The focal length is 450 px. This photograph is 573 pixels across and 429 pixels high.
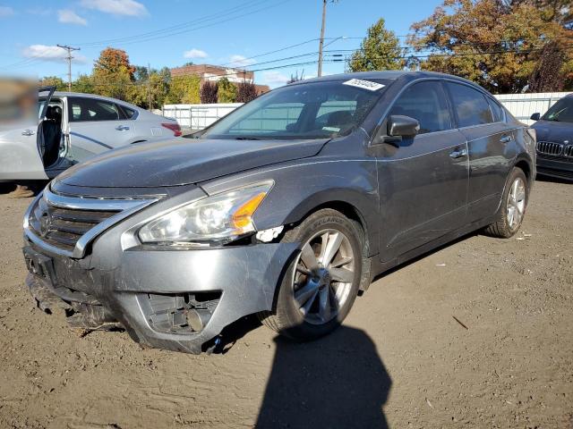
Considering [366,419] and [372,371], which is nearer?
[366,419]

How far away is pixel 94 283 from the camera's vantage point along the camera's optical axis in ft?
7.48

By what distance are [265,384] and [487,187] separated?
2.95 m

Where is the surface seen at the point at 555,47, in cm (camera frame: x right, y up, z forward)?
(1875, 1164, 3155)

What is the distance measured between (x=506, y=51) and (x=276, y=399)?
37131mm

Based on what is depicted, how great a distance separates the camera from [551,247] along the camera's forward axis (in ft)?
16.0

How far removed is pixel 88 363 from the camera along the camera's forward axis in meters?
2.62

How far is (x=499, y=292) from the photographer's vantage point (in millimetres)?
3654

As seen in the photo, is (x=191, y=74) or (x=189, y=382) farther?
(x=191, y=74)

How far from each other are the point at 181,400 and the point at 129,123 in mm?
6602

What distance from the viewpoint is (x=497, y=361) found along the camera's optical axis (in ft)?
8.68

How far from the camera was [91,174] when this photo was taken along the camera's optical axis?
107 inches

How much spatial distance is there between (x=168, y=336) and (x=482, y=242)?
389cm

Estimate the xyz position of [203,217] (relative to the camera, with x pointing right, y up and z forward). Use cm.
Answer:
(-41, -2, 225)

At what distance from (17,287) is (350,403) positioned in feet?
9.58

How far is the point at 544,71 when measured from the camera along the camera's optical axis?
31.1m

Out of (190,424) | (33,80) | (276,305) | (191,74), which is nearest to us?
(190,424)

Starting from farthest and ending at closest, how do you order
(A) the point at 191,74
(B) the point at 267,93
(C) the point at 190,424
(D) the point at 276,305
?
(A) the point at 191,74 > (B) the point at 267,93 > (D) the point at 276,305 > (C) the point at 190,424

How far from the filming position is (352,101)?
3426 mm

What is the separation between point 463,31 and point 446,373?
38.4m

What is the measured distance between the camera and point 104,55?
70.3 meters

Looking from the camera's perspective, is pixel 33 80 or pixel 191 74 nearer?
pixel 33 80

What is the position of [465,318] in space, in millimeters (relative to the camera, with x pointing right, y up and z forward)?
(1264, -738, 3203)
